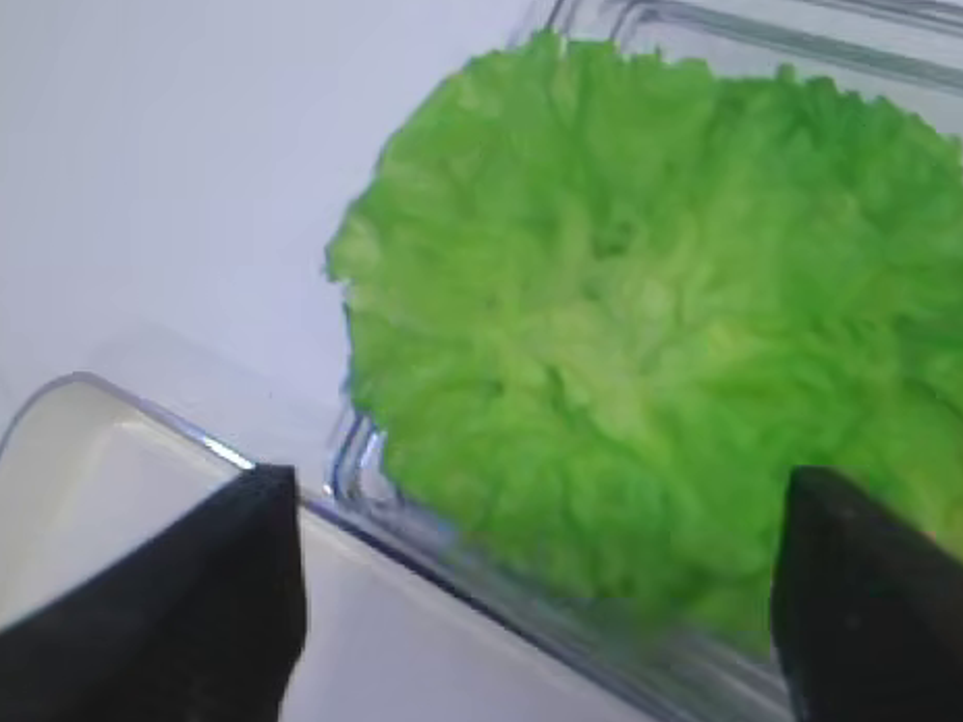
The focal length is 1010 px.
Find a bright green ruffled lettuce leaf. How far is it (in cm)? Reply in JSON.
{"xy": [646, 283], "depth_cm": 21.8}
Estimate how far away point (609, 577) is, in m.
0.208
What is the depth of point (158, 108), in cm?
36.7
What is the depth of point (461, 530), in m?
0.210
